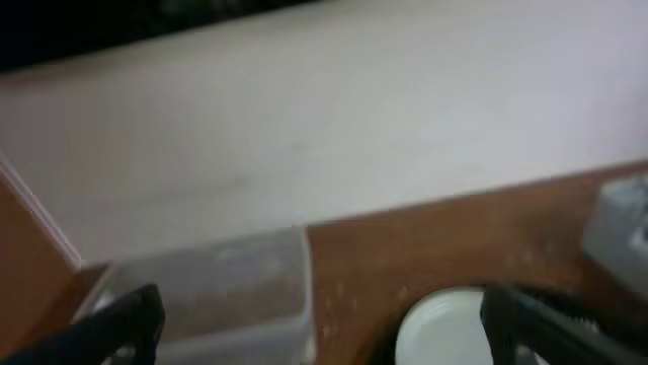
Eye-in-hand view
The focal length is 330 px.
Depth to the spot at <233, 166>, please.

0.599 m

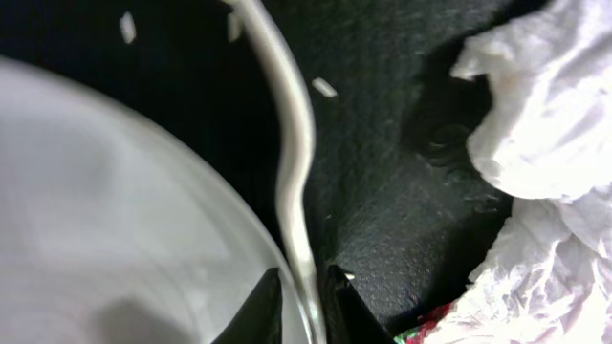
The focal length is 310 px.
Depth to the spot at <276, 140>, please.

0.087 m

